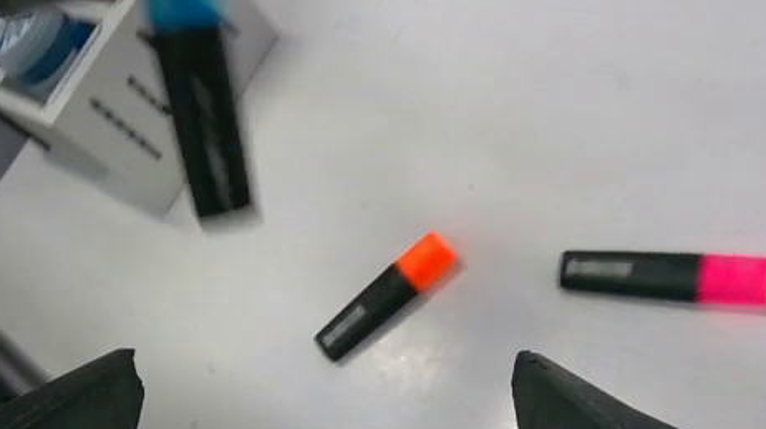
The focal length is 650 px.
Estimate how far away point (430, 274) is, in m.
0.41
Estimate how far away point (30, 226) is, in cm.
63.5
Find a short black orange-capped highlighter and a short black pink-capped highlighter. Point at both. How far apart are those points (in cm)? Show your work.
Short black orange-capped highlighter: at (385, 297), depth ~ 41.1 cm
Short black pink-capped highlighter: at (667, 274), depth ~ 34.0 cm
Offset in the image plane ~ 14.5 cm
Depth offset = 41.1 - 34.0 = 7.1 cm
Distance = sqrt(offset in the image plane**2 + depth offset**2) = sqrt(14.5**2 + 7.1**2) = 16.1 cm
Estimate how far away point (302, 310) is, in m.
0.45
